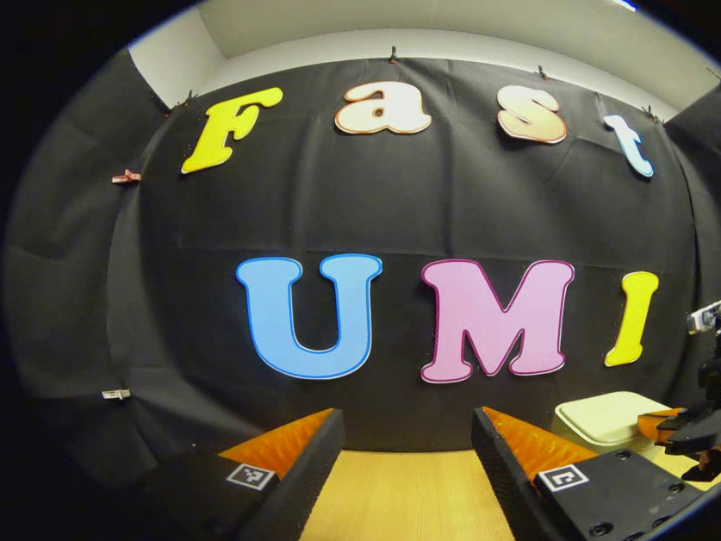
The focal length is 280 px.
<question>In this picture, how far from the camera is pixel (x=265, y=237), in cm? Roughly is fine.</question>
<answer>59 cm</answer>
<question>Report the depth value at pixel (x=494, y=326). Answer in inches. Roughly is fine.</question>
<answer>20 in</answer>
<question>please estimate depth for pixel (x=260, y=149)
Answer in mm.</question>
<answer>608 mm</answer>
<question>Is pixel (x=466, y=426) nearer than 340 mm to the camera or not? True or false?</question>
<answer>false</answer>
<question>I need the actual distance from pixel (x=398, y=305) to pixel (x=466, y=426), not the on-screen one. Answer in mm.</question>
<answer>388 mm</answer>
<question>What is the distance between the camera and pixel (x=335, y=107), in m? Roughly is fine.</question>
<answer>0.59 m</answer>
